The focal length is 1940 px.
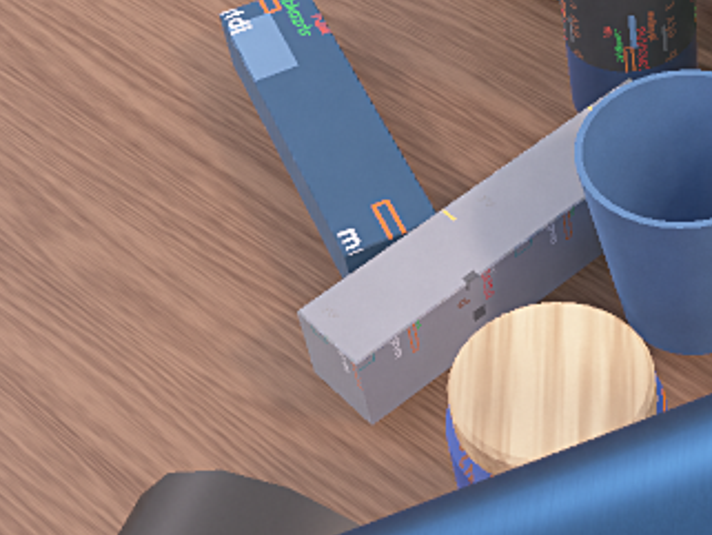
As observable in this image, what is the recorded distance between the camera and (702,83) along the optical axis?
30.28 inches

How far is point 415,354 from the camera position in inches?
30.99

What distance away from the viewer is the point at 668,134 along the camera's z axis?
788mm

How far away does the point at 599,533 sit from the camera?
24.2 centimetres

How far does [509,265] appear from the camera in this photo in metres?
0.80

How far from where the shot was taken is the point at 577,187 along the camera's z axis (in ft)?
2.65

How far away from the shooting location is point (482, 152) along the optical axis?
0.89 meters
